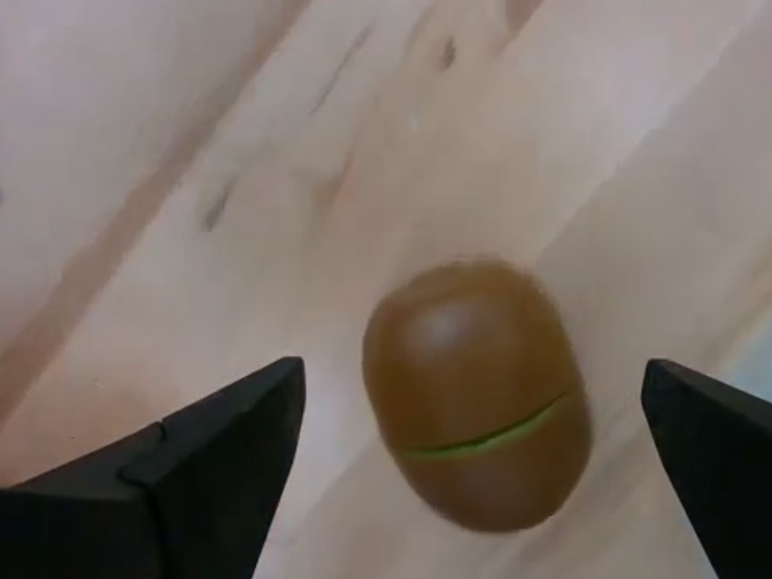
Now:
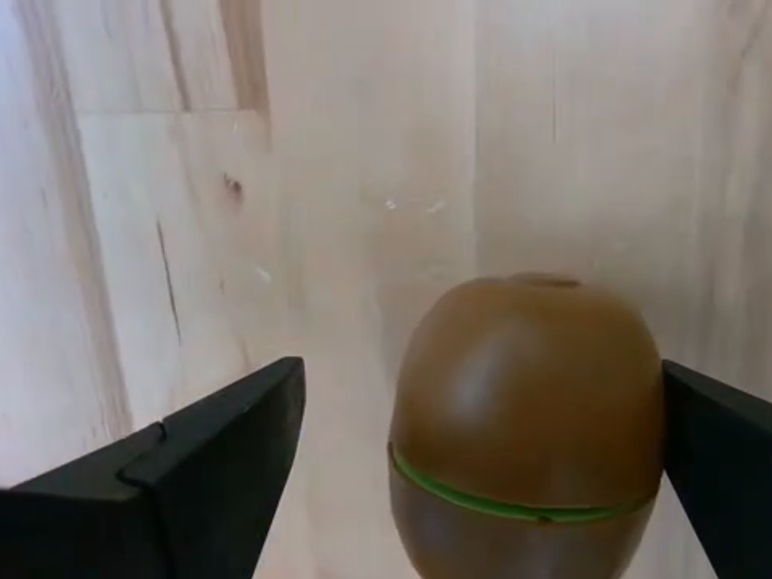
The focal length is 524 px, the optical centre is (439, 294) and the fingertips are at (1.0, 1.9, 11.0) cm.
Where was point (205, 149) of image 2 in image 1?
[455, 12]
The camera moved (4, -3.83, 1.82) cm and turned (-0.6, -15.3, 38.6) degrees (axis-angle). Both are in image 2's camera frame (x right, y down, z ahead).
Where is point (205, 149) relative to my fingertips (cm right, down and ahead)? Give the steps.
Match in image 1: (455, 12)
Lens distortion: small
With the camera's turn undone = (455, 12) rotated by (0.6, 15.3, -38.6) degrees = (403, 13)
Disparity in x = 403 - 205 = 198 px
Pixels from centre = 403 - 439 = -36 px
Depth = (focal length · move right - pixels from centre · move ahead) / disparity = (524 · 4 - (-36) · 1.82) / 198 = (2096 - (-65.52)) / 198 = 2161.52 / 198 = 10.9 cm
Right of the camera = (x - centre x) · depth / focal length = (205 - 439) · 10.9 / 524 = -4.9 cm
Down from the camera = (y - centre y) · depth / focal length = (149 - 294) · 10.9 / 524 = -3.0 cm
From the fingertips = (right, down, depth) - fingertips = (-4.9, -3.0, 10.9) - (1.0, 1.9, 11.0) = (-5.9, -4.9, -0.1) cm
Would the fingertips close on that exact spot? no
